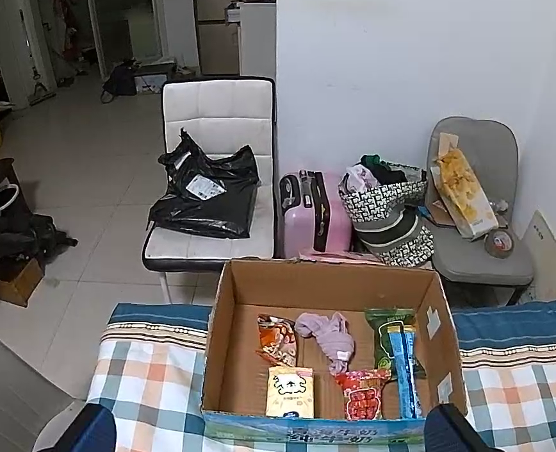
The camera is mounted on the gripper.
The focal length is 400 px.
Estimate how far from the lens the lilac soft cloth toy at (329, 335) is. Reply in plain English.
=> Depth: 57.6 centimeters.
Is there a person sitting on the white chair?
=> No, nobody is sitting on it.
how far the yellow packet at (292, 393) from the spot at (371, 387)
Reply in plain English.
=> Roughly 11.6 centimeters in a straight line.
Could you estimate how far the black bag at (211, 197) is from the camera? Reply in plain English.
=> Around 131.2 centimeters.
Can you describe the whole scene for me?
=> A cardboard box holding several colourful packets and a bunched lilac cloth item sits on a checked cloth with blue edging. Behind it are a white chair with a black plastic bag, a pink suitcase, a patterned bag stuffed with fabric, and a grey chair with a few things on it. The room has a pale tiled floor and white walls, with more belongings in the background.
Quick one: depth of the grey chair at (469, 260)? Reply in plain English.
=> Maybe 119.9 centimeters.
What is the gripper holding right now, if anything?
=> Nothing.
